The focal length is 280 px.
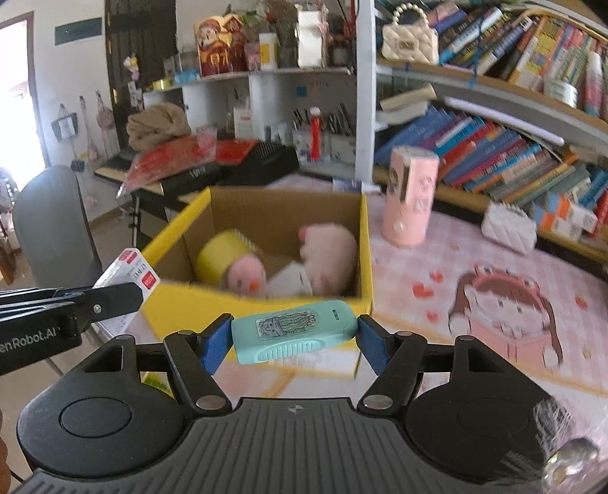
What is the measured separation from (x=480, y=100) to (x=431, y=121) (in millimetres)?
151

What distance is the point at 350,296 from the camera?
35.9cm

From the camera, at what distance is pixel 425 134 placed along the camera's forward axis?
1.945ft

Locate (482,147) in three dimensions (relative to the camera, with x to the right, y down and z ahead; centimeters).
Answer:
(43.7, -24.4, 51.9)

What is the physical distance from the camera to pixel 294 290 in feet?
1.076

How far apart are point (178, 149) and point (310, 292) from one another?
790 mm

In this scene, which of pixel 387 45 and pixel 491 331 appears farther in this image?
pixel 387 45

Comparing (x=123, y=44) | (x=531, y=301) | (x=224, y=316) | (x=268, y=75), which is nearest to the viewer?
(x=224, y=316)

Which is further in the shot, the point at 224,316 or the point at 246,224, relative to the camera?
the point at 246,224

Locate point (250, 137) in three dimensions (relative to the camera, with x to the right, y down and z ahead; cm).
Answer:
(-15.0, -39.9, 91.8)

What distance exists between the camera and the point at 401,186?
1.380ft

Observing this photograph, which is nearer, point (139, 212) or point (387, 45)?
point (387, 45)

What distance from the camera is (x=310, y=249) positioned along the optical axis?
368mm

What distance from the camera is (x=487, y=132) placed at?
495mm

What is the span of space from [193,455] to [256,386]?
0.846 feet

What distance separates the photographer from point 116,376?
0.192ft

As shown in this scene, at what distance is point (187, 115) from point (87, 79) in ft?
5.370

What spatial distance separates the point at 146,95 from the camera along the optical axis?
3.677 feet

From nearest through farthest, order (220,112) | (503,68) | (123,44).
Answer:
(503,68)
(220,112)
(123,44)

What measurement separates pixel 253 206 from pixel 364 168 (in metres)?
0.358

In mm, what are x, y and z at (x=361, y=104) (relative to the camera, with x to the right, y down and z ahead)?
(153, -336, 568)

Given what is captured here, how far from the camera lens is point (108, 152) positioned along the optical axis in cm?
199.3

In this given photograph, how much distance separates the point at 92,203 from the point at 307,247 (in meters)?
2.480
